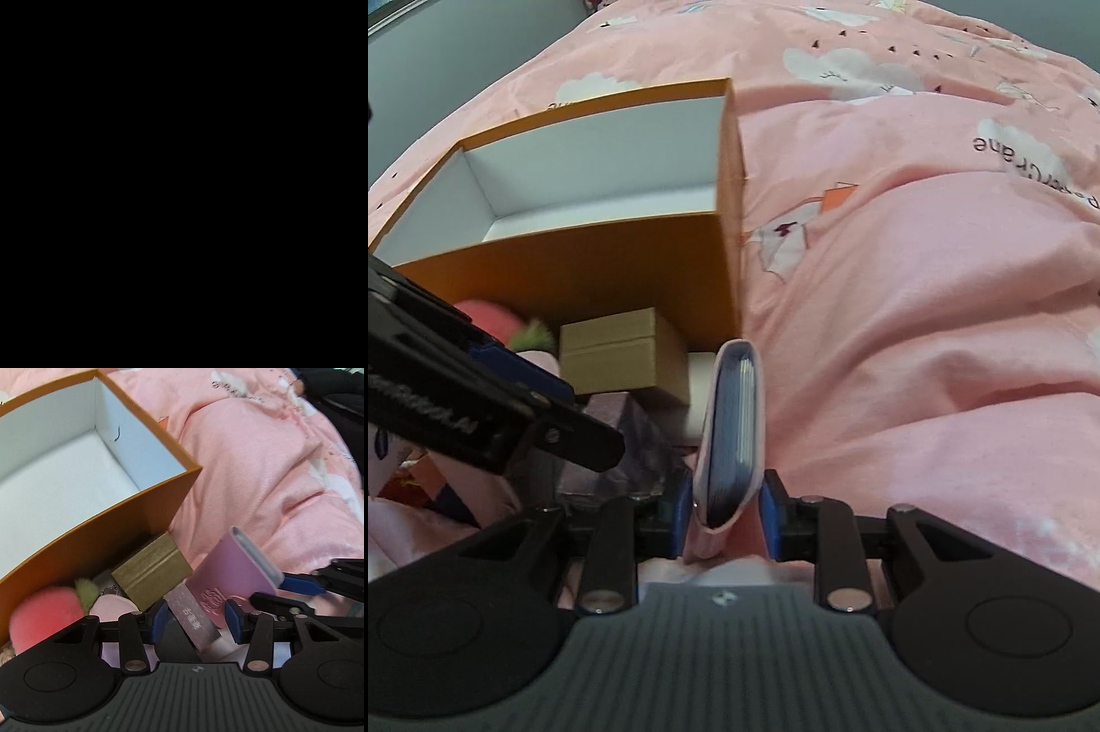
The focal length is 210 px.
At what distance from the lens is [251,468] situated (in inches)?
8.28

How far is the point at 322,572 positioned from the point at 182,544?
0.506 feet

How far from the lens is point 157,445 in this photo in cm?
16.1

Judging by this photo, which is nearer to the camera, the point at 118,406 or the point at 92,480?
the point at 118,406

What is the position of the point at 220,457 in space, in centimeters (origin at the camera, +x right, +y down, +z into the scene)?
(4.3, -10.8, 22.5)

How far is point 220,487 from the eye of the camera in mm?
222

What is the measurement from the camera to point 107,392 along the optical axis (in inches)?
6.57

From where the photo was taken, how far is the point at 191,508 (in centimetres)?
23.7

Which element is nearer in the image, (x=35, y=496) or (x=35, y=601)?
(x=35, y=601)

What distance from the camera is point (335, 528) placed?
0.198 m

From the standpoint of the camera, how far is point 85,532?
121 millimetres

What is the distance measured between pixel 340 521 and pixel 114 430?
0.293 meters

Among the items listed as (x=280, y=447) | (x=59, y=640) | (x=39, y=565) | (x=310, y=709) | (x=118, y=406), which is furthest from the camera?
(x=280, y=447)

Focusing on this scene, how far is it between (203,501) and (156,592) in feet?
0.388

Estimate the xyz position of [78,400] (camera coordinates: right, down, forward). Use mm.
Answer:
(-138, -192, 192)

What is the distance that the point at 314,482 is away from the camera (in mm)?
229

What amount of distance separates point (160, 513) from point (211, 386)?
0.313m

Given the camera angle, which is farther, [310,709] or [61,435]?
[61,435]

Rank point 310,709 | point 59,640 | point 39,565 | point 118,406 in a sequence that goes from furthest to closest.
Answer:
point 118,406
point 39,565
point 59,640
point 310,709

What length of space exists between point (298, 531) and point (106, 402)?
0.267 meters

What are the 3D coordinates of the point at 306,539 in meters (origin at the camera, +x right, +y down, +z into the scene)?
(0.139, -0.013, 0.204)

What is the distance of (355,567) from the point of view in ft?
0.477
